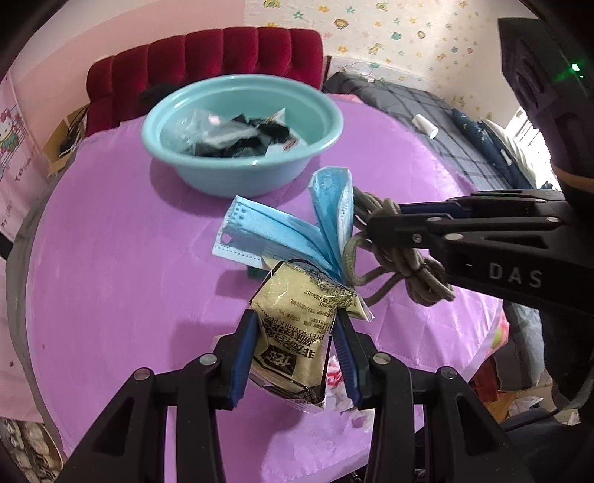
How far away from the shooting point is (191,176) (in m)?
0.24

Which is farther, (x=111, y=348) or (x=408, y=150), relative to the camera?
(x=408, y=150)

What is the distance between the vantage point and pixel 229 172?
0.689ft

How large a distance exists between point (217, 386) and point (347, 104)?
59.8 centimetres

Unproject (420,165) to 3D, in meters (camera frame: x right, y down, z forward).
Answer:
(0.256, -0.184, 0.380)

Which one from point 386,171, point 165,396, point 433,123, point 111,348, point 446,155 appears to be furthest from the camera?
point 433,123

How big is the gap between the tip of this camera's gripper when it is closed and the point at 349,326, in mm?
39

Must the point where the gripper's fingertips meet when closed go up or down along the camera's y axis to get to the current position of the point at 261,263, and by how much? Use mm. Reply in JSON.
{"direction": "up", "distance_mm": 31}

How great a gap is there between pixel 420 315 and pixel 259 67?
4.012 ft

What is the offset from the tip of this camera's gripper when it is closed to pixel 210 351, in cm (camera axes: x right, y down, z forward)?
(-8.2, 5.9, 7.3)

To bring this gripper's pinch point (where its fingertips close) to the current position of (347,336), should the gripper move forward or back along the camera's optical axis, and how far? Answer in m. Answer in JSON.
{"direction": "back", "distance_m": 0.035}

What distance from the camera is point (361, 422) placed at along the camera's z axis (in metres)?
0.19

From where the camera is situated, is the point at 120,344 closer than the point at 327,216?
No

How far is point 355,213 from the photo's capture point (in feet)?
0.49

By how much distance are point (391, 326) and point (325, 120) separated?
29.2 cm

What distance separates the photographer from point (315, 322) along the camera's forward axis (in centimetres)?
11.7

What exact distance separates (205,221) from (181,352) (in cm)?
15.7

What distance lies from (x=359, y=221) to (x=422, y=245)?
0.05 meters

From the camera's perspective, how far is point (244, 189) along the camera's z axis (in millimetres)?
257

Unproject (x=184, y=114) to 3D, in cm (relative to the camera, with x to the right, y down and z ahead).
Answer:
(-17.2, -22.6, 28.2)

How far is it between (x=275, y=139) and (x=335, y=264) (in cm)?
24.1

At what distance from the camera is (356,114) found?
0.44 metres

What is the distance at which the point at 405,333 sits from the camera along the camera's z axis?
0.24 meters

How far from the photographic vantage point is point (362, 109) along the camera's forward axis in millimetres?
455

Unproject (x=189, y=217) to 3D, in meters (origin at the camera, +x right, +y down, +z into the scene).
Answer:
(-0.131, -0.051, 0.268)

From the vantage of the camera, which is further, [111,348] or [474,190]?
[474,190]

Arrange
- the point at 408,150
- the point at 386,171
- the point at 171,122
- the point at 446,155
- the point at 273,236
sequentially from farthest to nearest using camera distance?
the point at 446,155 > the point at 408,150 > the point at 386,171 > the point at 171,122 > the point at 273,236
